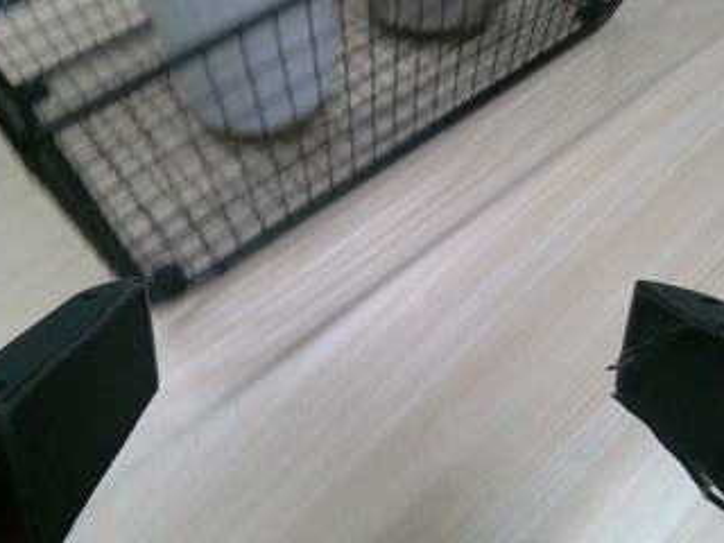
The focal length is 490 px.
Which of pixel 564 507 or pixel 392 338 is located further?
pixel 392 338

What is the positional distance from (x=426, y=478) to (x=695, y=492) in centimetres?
8.9

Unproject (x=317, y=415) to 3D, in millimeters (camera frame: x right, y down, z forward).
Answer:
(-17, 54, 185)

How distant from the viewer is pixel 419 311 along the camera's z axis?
207mm

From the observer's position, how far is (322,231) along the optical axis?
9.10 inches

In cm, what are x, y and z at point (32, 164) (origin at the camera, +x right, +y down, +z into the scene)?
(-9.1, -3.0, 13.1)

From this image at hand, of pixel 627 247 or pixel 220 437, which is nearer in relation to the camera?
pixel 220 437

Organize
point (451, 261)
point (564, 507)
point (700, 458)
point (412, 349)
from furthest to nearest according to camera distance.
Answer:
1. point (451, 261)
2. point (412, 349)
3. point (564, 507)
4. point (700, 458)

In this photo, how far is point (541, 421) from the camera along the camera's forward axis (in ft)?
0.59

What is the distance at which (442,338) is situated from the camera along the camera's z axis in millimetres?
200

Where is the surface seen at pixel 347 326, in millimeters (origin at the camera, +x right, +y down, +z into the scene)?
(-6, 23, 204)

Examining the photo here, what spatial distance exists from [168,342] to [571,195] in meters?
0.20

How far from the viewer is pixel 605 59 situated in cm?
29.0

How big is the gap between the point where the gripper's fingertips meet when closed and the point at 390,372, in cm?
8.5

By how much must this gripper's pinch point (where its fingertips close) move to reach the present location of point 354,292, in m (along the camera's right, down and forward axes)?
(-0.008, 0.002, 0.099)

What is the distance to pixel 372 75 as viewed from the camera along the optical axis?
0.26 metres

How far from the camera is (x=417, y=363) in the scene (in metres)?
0.20

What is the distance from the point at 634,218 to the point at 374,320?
0.423ft

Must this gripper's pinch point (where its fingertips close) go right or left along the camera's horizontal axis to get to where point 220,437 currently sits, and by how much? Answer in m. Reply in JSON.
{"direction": "left", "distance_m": 0.058}

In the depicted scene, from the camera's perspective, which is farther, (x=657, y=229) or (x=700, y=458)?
(x=657, y=229)

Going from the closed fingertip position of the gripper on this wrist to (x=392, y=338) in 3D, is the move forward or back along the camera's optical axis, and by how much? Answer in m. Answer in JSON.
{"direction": "forward", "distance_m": 0.087}

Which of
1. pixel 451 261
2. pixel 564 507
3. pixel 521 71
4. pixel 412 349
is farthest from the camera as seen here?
pixel 521 71

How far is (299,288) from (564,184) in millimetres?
137

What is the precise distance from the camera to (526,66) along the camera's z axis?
27.9 centimetres

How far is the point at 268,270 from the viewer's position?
221 mm

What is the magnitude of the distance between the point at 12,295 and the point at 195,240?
3.44 inches

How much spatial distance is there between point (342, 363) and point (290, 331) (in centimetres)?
2.6
